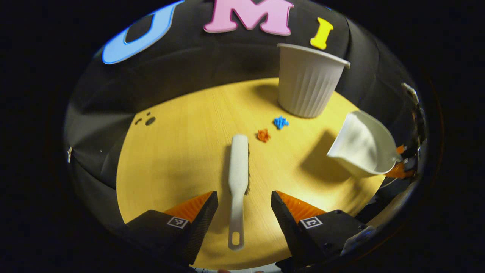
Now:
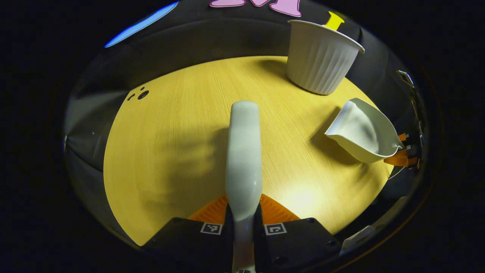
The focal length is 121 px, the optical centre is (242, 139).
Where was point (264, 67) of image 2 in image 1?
[258, 93]
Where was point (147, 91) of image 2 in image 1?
[153, 117]
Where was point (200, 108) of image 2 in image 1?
[203, 136]
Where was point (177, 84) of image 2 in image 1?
[180, 111]
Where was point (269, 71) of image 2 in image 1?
[262, 97]
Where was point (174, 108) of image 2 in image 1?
[179, 135]
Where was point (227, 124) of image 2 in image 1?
[226, 152]
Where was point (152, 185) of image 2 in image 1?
[165, 201]
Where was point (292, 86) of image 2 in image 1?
[282, 112]
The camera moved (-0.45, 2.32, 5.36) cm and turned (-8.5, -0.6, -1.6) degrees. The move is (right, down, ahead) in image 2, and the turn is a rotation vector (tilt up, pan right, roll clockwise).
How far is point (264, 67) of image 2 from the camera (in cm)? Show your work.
Same point in image 1: (258, 93)
Lens distortion: too large to triangulate
Depth by eye ≈ 36.4 cm
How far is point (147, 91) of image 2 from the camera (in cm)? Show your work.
Same point in image 1: (153, 117)
Lens distortion: too large to triangulate
Depth by eye ≈ 32.6 cm
